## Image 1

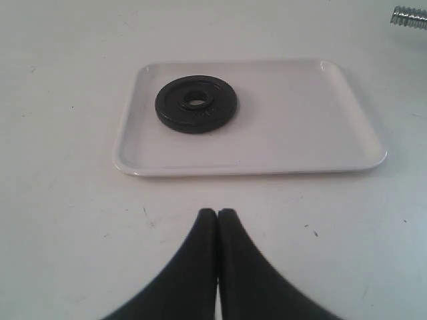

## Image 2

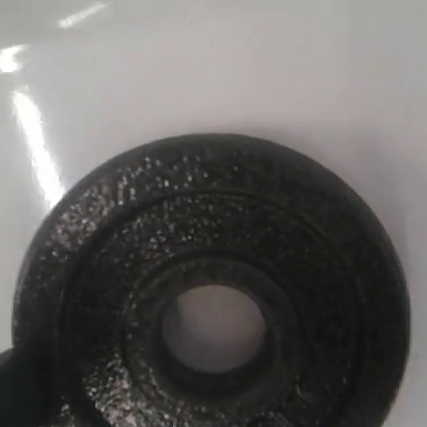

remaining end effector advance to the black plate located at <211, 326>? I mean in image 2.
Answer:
3.0 cm
